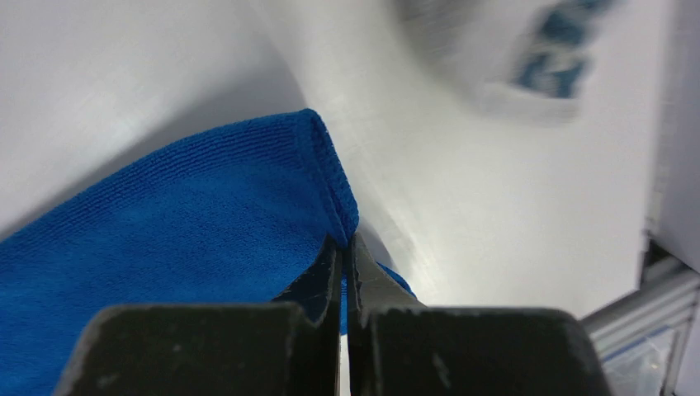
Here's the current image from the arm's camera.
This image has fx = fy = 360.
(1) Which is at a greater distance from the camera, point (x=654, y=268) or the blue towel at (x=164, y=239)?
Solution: point (x=654, y=268)
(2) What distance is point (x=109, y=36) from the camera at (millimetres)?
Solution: 110 millimetres
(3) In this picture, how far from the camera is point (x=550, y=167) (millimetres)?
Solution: 190 millimetres
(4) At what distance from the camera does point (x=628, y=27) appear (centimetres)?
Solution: 15.6 centimetres
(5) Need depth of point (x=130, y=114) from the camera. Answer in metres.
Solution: 0.123 metres
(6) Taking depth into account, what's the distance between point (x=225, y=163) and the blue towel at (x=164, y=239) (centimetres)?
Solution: 4.7 centimetres
